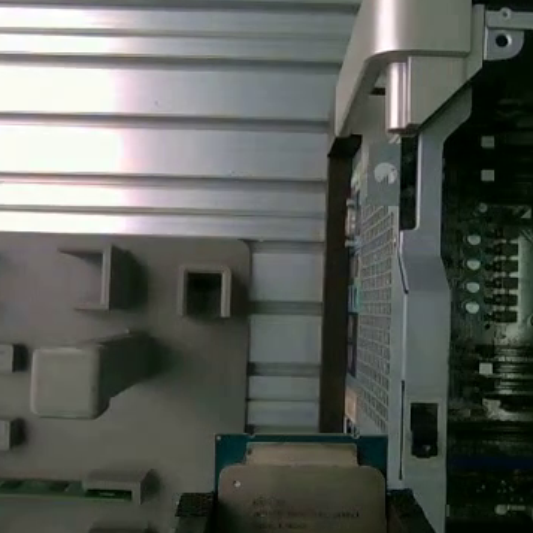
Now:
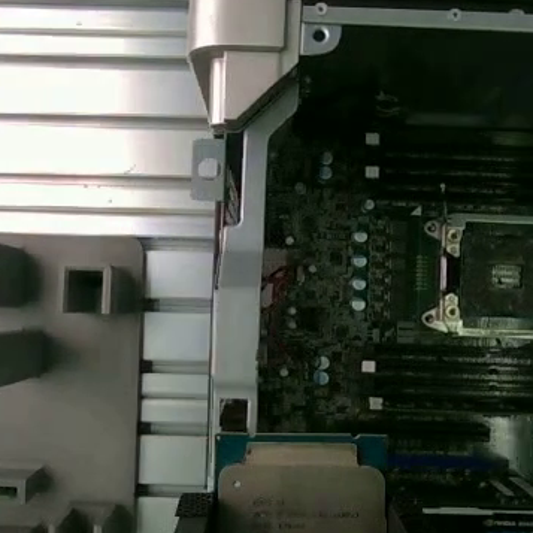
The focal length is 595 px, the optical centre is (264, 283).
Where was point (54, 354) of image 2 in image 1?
[161, 357]
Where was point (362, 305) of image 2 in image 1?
[475, 307]
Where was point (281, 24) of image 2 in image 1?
[467, 29]
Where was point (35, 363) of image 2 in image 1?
[143, 366]
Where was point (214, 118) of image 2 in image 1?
[391, 123]
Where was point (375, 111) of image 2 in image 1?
[494, 114]
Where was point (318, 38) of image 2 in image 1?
[501, 43]
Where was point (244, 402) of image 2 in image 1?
[434, 406]
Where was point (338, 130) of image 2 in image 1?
hidden
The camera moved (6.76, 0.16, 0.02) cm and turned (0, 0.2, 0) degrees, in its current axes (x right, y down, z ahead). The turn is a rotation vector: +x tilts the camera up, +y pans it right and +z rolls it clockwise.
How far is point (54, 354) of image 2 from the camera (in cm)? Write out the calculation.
Match in image 1: (161, 357)
Lens distortion: small
Without the rotation = (161, 357) rotated by (0, -0.2, 0) degrees = (159, 357)
Disparity in x = 159 − 54 = 105 px
Pixels from centre = 159 − 264 = -105 px
Depth = (focal length × move right − pixels from centre × move ahead) ÷ disparity = (595 × 6.76 − (-105) × 0.02) ÷ 105 = (4022.2 − (-2.1)) ÷ 105 = 4024.3 ÷ 105 = 38.3 cm
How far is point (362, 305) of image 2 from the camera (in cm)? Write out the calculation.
Match in image 1: (475, 307)
Lens distortion: small
Without the rotation = (475, 307) rotated by (0, -0.2, 0) degrees = (473, 307)
Disparity in x = 473 − 362 = 111 px
Pixels from centre = 473 − 264 = 209 px
Depth = (focal length × move right − pixels from centre × move ahead) ÷ disparity = (595 × 6.76 − 209 × 0.02) ÷ 111 = (4022.2 − 4.18) ÷ 111 = 4018.02 ÷ 111 = 36.2 cm
